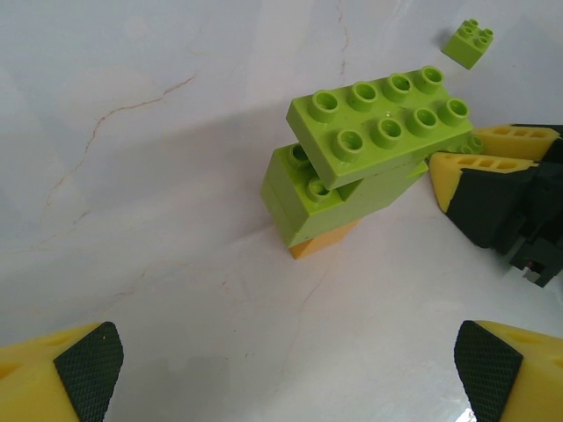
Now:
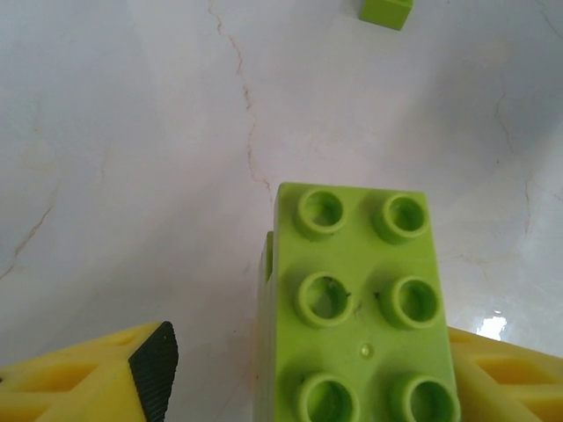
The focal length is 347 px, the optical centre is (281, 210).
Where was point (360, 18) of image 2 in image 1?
[442, 51]
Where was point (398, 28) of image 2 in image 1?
[469, 67]
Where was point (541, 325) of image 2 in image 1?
[500, 290]
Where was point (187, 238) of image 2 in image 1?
[272, 129]
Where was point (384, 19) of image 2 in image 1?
[460, 57]
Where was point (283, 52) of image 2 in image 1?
[378, 50]
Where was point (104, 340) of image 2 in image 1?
on the gripper
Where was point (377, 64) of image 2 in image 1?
[443, 84]
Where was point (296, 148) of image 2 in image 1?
hidden
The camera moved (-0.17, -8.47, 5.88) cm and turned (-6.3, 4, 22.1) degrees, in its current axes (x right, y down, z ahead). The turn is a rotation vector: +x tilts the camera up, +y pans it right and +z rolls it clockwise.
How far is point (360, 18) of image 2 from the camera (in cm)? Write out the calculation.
Same point in image 1: (442, 51)
Lens distortion: small
Corrected for the turn = (442, 51) rotated by (6.3, -4, -22.1) degrees = (342, -40)
Disparity in y = -40 − 18 = -58 px
Pixels from centre = -40 − 210 = -250 px
Depth = (focal length × move down − pixels from centre × move ahead) / disparity = (347 × (-8.47) − (-250) × 5.88) / (-58) = (-2939.09 − (-1470)) / (-58) = -1469.09 / (-58) = 25.3 cm
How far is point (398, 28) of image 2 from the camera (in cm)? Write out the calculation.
Same point in image 1: (469, 67)
Lens distortion: small
Corrected for the turn = (469, 67) rotated by (6.3, -4, -22.1) degrees = (374, -33)
Disparity in y = -33 − 28 = -61 px
Pixels from centre = -33 − 210 = -243 px
Depth = (focal length × move down − pixels from centre × move ahead) / disparity = (347 × (-8.47) − (-243) × 5.88) / (-61) = (-2939.09 − (-1428.84)) / (-61) = -1510.25 / (-61) = 24.8 cm
